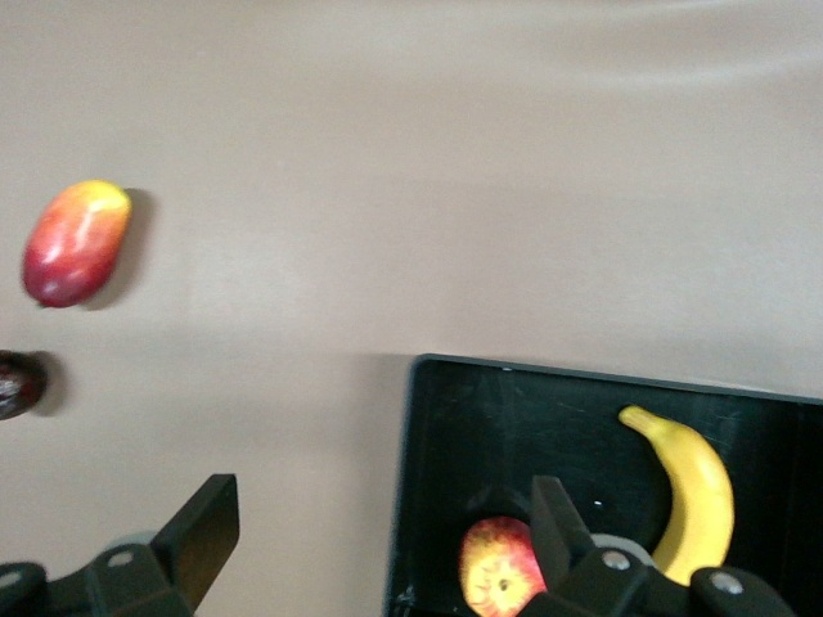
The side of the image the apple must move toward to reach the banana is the right.
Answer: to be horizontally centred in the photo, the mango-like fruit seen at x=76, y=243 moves right.
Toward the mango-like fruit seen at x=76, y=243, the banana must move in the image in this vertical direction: up.
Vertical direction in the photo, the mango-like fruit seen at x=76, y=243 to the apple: down.
